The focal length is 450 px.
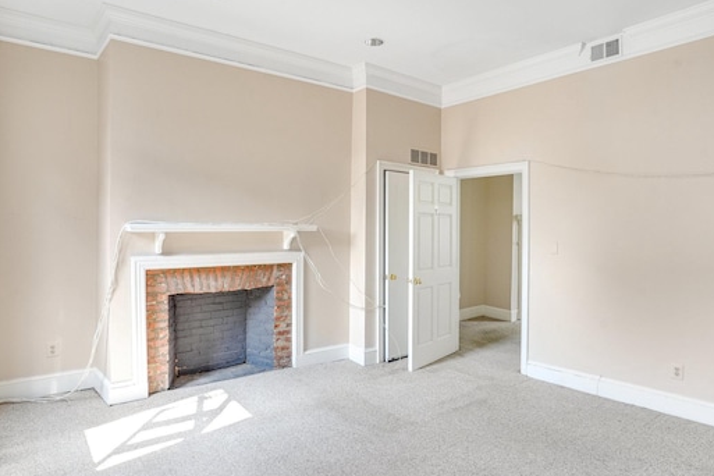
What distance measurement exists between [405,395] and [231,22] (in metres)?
3.42

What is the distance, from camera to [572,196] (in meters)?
4.04

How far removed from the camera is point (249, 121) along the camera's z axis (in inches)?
165

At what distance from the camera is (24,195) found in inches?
143

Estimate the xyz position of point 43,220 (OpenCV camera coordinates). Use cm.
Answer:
(-254, -14, 369)

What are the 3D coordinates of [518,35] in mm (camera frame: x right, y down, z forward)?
(1382, -1729, 3801)

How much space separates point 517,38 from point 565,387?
312 cm

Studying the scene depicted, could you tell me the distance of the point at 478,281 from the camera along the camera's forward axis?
7.23 m

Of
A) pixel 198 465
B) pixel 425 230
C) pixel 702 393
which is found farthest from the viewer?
pixel 425 230

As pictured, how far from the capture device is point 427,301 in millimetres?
4666

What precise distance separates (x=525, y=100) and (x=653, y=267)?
1952mm

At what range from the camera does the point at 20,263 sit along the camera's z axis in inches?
142

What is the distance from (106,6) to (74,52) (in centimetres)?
65

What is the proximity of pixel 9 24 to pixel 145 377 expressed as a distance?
9.75 feet

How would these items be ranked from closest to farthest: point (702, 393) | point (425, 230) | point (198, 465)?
1. point (198, 465)
2. point (702, 393)
3. point (425, 230)

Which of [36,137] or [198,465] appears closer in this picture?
[198,465]

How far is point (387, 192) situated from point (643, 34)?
2.60m

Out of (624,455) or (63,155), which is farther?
(63,155)

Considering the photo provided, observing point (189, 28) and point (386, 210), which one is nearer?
point (189, 28)

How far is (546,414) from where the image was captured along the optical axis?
342 centimetres

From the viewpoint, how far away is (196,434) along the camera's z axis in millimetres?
3057

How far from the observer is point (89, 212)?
12.7 ft

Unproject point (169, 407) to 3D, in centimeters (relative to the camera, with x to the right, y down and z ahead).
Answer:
(-145, 131, 351)
